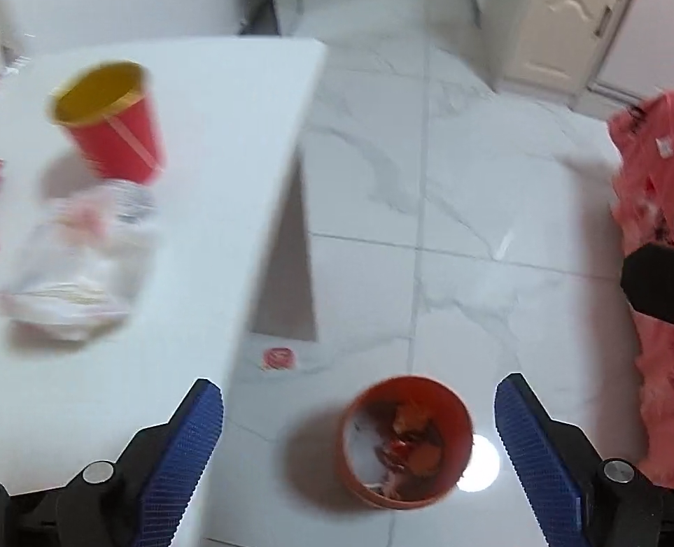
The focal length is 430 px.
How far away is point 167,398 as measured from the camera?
0.21m

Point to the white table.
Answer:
(232, 136)

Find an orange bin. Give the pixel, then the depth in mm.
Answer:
(405, 450), 836 mm

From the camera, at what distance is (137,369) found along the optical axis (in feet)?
0.72

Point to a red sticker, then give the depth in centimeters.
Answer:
(278, 357), 97.2 centimeters

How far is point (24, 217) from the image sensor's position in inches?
10.80

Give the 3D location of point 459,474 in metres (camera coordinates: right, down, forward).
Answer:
(0.201, 0.334, 0.637)

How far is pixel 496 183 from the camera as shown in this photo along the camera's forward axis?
1.25m

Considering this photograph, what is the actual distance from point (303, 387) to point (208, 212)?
2.390 ft

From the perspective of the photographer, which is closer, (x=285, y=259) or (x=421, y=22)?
(x=285, y=259)

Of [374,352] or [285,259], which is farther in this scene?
[374,352]

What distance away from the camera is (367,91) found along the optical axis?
1.46 metres

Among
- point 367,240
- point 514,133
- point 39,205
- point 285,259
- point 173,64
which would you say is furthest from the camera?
point 514,133

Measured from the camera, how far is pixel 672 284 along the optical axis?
3.13 inches

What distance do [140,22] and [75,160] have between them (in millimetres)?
897

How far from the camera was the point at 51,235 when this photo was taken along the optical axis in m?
0.19

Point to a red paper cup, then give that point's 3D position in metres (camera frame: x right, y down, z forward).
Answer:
[113,129], at (-0.139, -0.089, 0.230)

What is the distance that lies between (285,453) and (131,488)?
863 mm

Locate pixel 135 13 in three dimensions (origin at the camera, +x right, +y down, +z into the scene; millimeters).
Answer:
(-530, -674, 879)

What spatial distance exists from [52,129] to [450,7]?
218.5 cm

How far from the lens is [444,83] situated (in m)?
1.51

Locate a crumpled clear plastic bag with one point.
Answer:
[78, 268]
